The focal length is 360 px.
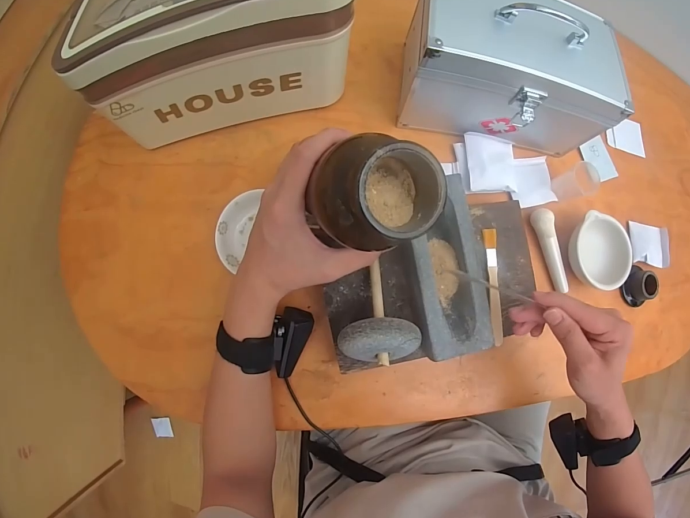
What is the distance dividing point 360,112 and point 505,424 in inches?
19.82

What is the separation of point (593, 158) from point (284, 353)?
1.590 ft

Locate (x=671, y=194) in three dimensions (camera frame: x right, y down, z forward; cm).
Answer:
(54.8, -12.7, 41.0)

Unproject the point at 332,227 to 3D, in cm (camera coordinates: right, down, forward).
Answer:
(-0.9, -2.2, 24.5)

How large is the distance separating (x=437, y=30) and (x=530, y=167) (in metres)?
0.230

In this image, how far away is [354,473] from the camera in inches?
15.40

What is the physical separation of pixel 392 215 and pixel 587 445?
12.18 inches

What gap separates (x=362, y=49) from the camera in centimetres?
41.8

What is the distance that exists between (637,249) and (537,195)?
192 mm

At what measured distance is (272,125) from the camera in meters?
0.414

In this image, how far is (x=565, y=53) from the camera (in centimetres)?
26.6

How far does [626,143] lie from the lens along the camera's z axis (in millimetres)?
414

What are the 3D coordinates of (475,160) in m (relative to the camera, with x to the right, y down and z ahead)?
(0.150, -0.119, 0.388)

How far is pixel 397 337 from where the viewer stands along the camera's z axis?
28.2 cm

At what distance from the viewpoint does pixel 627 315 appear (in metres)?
0.376

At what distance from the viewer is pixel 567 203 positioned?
406 mm

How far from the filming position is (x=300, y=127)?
0.412m

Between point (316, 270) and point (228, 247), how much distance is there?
15.2cm
